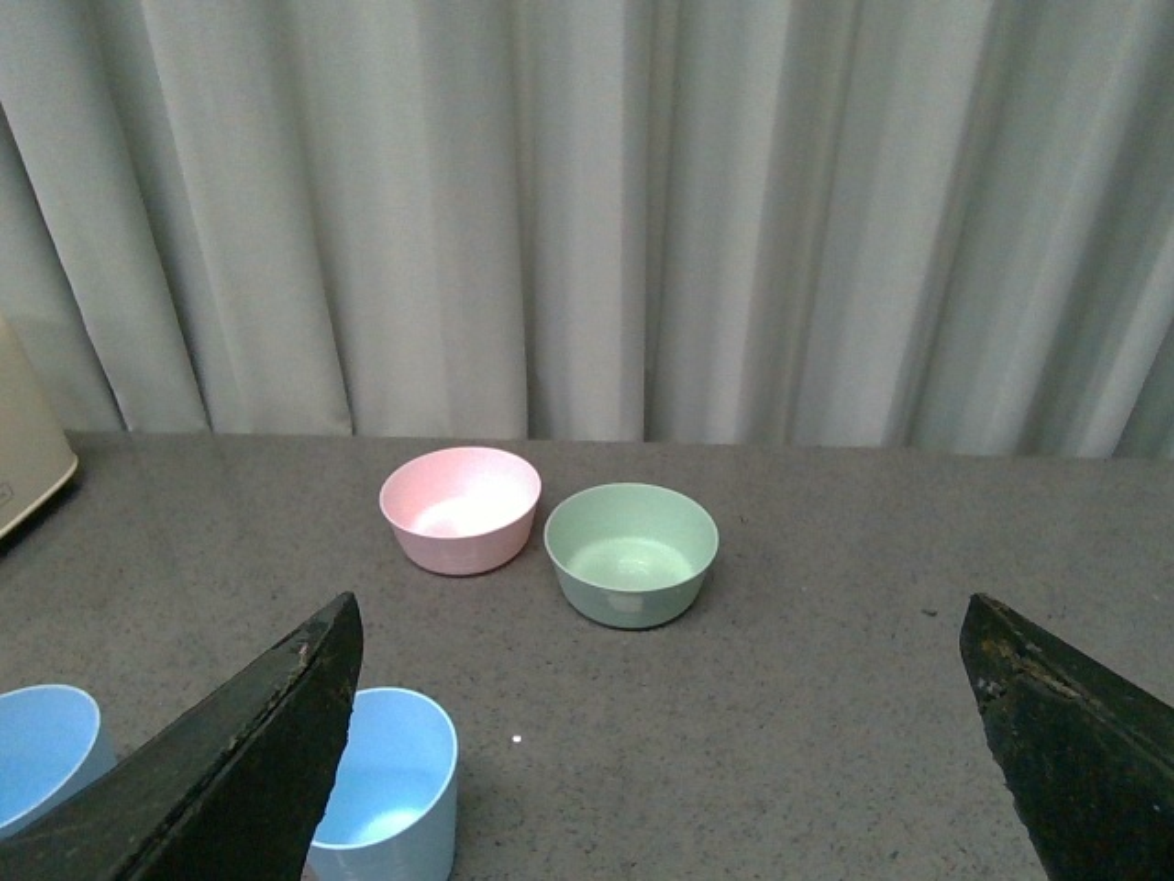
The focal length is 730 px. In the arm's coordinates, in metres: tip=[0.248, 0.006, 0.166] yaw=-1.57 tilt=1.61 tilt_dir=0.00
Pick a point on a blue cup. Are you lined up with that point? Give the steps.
Blue cup: pixel (364, 821)
Spot straight below the gripper: below the picture
Error right in the picture: about -0.128 m
Error up in the picture: about 0.156 m
Picture right, in the arm's axes = (cos(yaw), sin(yaw)) = (cos(-1.57), sin(-1.57)) = (0.001, -1.000)
Picture up, in the arm's axes = (-sin(yaw), cos(yaw)) = (1.000, 0.001)
Move = error right * picture right + error up * picture up = -0.128 * (0.001, -1.000) + 0.156 * (1.000, 0.001) = (0.156, 0.128) m
Target = tip + move = (0.248, 0.006) + (0.156, 0.128) = (0.404, 0.134) m
Length of the move = sqrt(0.156^2 + 0.128^2) = 0.202 m
Lined up (within 0.02 m)? 0.202 >= 0.02, so no
